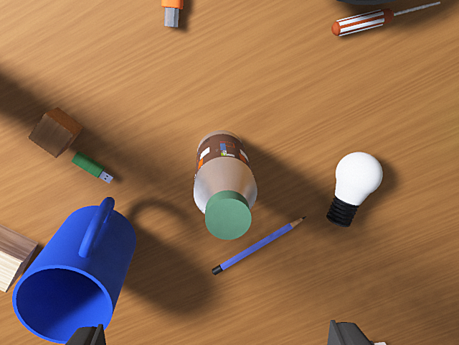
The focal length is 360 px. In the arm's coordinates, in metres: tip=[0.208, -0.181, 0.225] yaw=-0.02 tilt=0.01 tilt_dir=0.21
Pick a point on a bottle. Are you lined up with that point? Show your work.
Bottle: pixel (224, 185)
Spot straight below the gripper: (212, 175)
Error right in the picture ≈ 0.008 m
Error up in the picture ≈ -0.003 m
Picture right, in the arm's axes = (cos(yaw), sin(yaw)) = (cos(-0.02), sin(-0.02)) = (1.000, -0.020)
Picture up, in the arm's axes = (-sin(yaw), cos(yaw)) = (0.020, 1.000)
Move = error right * picture right + error up * picture up = 0.008 * (1.000, -0.020) + (-0.003) * (0.020, 1.000) = (0.008, -0.003) m
Goal = tip + move = (0.208, -0.181) + (0.008, -0.003) = (0.216, -0.184) m
Distance to move = sqrt(0.008^2 + (-0.003)^2) = 0.009 m
Lined up (within 0.02 m)? 0.009 < 0.02, so yes
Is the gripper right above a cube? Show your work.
Cube: pixel (55, 131)
Spot straight below the gripper: (212, 175)
Error right in the picture ≈ -0.138 m
Error up in the picture ≈ 0.014 m
Picture right, in the arm's axes = (cos(yaw), sin(yaw)) = (cos(-0.02), sin(-0.02)) = (1.000, -0.020)
Picture up, in the arm's axes = (-sin(yaw), cos(yaw)) = (0.020, 1.000)
Move = error right * picture right + error up * picture up = -0.138 * (1.000, -0.020) + 0.014 * (0.020, 1.000) = (-0.138, 0.017) m
Goal = tip + move = (0.208, -0.181) + (-0.138, 0.017) = (0.070, -0.164) m
Distance to move = sqrt((-0.138)^2 + 0.017^2) = 0.139 m
Lined up (within 0.02 m)? 0.139 >= 0.02, so no
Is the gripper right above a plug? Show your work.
Plug: pixel (92, 167)
Spot straight below the gripper: (212, 175)
Error right in the picture ≈ -0.117 m
Error up in the picture ≈ -0.025 m (as if seen from straight overhead; perspective puts the point's pixel above the landing spot)
Picture right, in the arm's axes = (cos(yaw), sin(yaw)) = (cos(-0.02), sin(-0.02)) = (1.000, -0.020)
Picture up, in the arm's axes = (-sin(yaw), cos(yaw)) = (0.020, 1.000)
Move = error right * picture right + error up * picture up = -0.117 * (1.000, -0.020) + (-0.025) * (0.020, 1.000) = (-0.118, -0.023) m
Goal = tip + move = (0.208, -0.181) + (-0.118, -0.023) = (0.090, -0.204) m
Distance to move = sqrt((-0.118)^2 + (-0.023)^2) = 0.120 m
Lined up (within 0.02 m)? 0.120 >= 0.02, so no
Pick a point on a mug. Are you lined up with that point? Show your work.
Mug: pixel (72, 292)
Spot straight below the gripper: (212, 175)
Error right in the picture ≈ -0.143 m
Error up in the picture ≈ -0.146 m
Picture right, in the arm's axes = (cos(yaw), sin(yaw)) = (cos(-0.02), sin(-0.02)) = (1.000, -0.020)
Picture up, in the arm's axes = (-sin(yaw), cos(yaw)) = (0.020, 1.000)
Move = error right * picture right + error up * picture up = -0.143 * (1.000, -0.020) + (-0.146) * (0.020, 1.000) = (-0.146, -0.143) m
Goal = tip + move = (0.208, -0.181) + (-0.146, -0.143) = (0.062, -0.324) m
Distance to move = sqrt((-0.146)^2 + (-0.143)^2) = 0.204 m
Lined up (within 0.02 m)? 0.204 >= 0.02, so no
